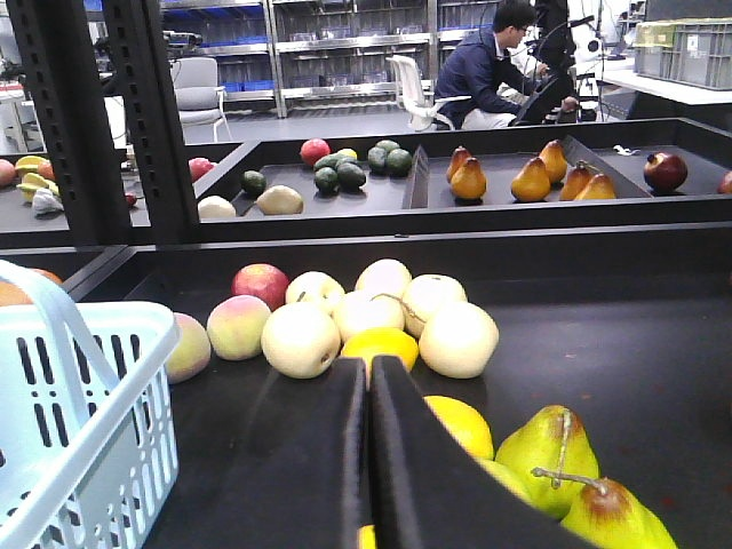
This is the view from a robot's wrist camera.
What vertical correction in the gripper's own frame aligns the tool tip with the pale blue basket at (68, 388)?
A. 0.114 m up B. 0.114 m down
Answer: B. 0.114 m down
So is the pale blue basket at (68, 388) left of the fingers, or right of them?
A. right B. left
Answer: B. left
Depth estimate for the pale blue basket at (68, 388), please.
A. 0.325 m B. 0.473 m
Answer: A. 0.325 m
